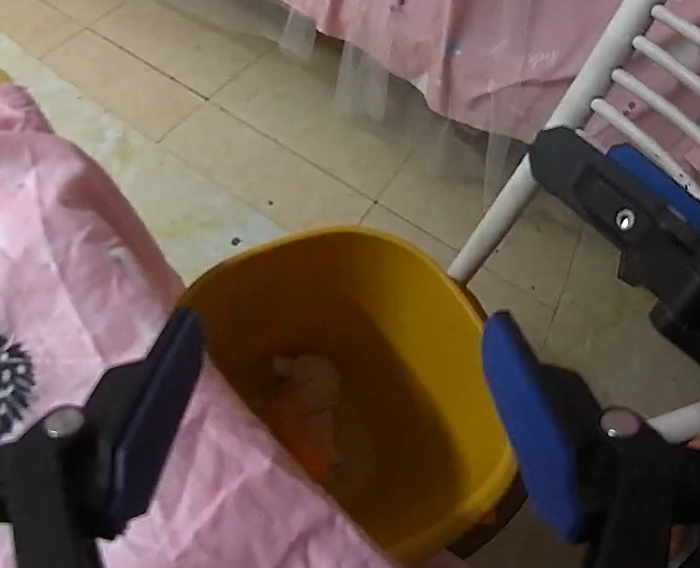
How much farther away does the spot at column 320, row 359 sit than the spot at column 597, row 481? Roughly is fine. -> Approximately 43 cm.
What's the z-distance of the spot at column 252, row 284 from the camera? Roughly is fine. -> I'd say 37 cm.
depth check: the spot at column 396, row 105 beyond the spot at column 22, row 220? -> yes
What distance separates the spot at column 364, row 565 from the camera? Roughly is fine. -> 17 cm or so.
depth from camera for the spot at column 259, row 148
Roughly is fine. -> Roughly 119 cm from the viewpoint.
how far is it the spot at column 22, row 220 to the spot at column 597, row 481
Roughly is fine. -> Somewhere around 22 cm.
